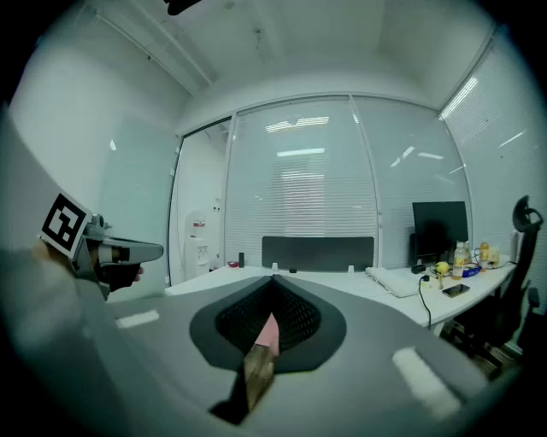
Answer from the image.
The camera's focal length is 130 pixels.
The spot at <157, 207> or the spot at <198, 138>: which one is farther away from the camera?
The spot at <198, 138>.
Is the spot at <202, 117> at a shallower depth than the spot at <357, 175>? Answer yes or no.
No.
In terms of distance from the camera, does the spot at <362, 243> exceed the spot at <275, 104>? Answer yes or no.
No.
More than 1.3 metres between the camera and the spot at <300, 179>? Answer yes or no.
No.
